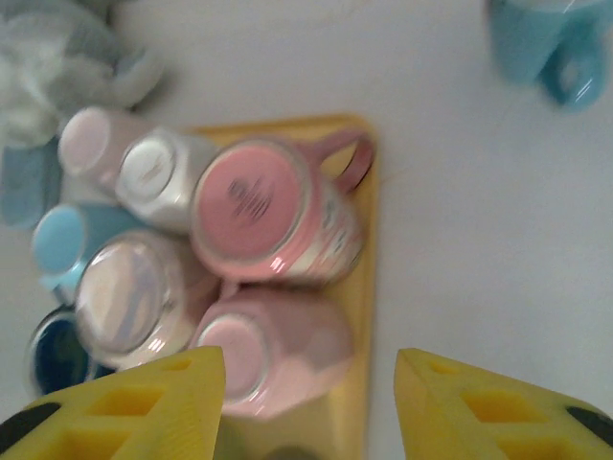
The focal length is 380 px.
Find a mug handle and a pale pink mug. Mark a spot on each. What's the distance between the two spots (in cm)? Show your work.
Mug handle: pixel (318, 150), depth ≈ 22.8 cm
Pale pink mug: pixel (271, 219), depth ≈ 20.7 cm
Offset across the image ≈ 5.0 cm
Depth offset = 22.8 - 20.7 = 2.1 cm
Distance = √(offset across the image² + depth offset²) = √(5.0² + 2.1²) = 5.4 cm
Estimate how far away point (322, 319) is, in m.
0.244
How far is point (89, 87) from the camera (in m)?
0.363
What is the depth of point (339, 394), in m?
0.286
